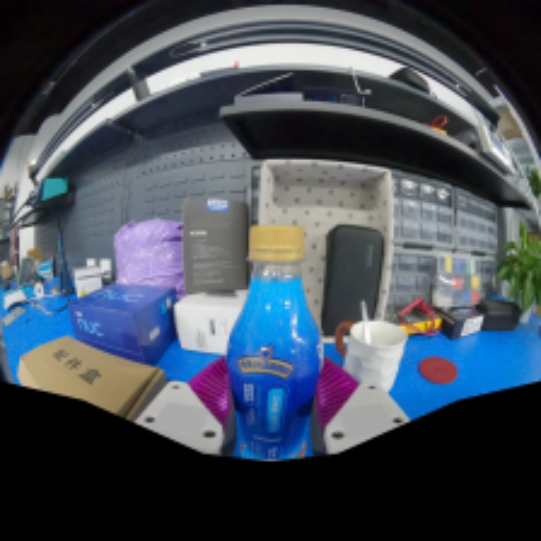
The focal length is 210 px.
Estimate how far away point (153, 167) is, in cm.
64.4
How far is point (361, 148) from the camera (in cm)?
44.6
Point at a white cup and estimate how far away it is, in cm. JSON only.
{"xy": [375, 353], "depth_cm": 21.4}
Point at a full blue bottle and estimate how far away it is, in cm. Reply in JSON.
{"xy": [274, 351], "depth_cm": 9.0}
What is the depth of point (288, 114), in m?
0.310
